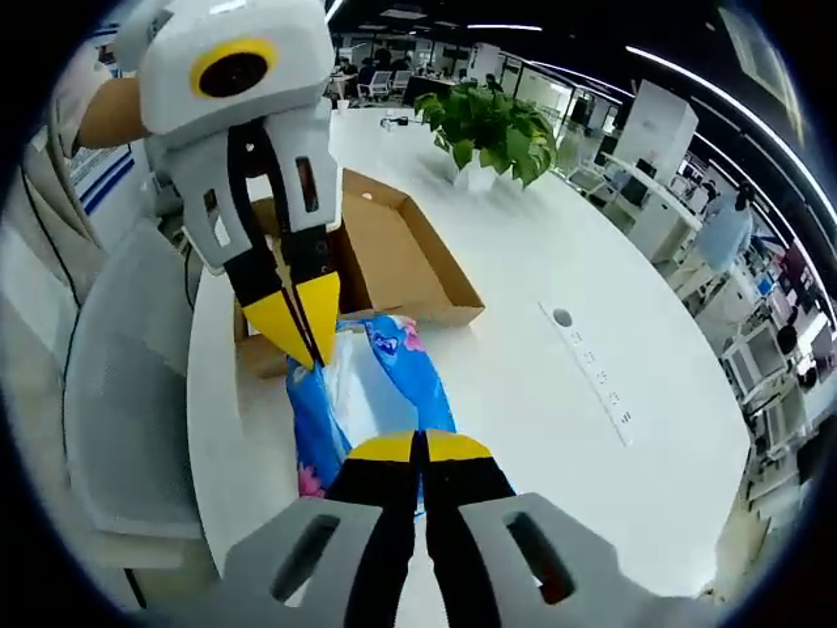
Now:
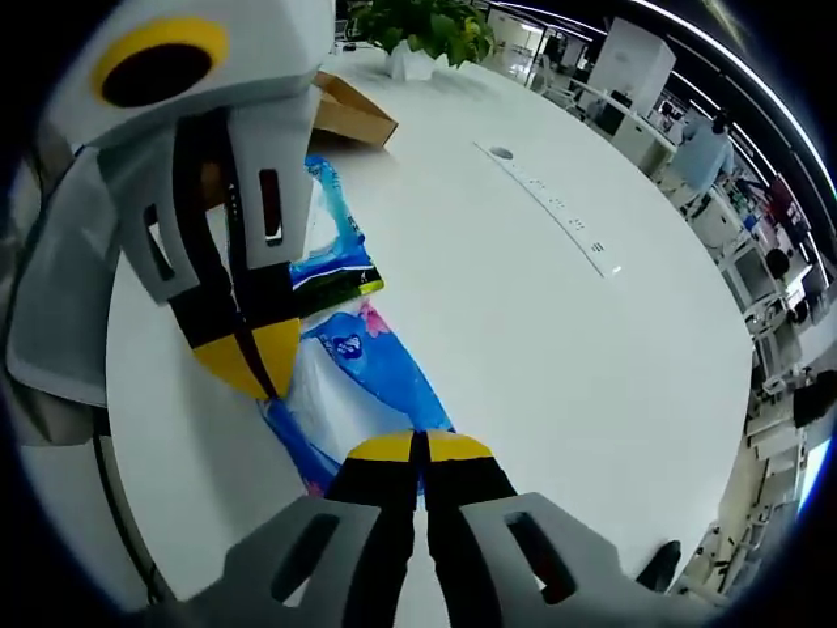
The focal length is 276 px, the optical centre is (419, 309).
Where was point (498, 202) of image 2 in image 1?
[558, 387]
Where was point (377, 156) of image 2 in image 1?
[461, 331]
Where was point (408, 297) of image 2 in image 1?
hidden
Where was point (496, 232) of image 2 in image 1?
[553, 423]
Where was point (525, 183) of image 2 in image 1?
[579, 356]
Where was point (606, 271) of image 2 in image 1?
[628, 438]
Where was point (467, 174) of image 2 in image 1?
[535, 354]
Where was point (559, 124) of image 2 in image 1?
[605, 248]
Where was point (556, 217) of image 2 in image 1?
[599, 393]
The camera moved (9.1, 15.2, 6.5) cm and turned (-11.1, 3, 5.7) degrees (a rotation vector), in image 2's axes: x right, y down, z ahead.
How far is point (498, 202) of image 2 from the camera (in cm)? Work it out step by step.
Match in image 1: (558, 387)
Lens distortion: too large to triangulate
Estimated depth ≈ 30.7 cm
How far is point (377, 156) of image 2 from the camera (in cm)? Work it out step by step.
Match in image 1: (461, 331)
Lens distortion: too large to triangulate
Estimated depth ≈ 32.3 cm
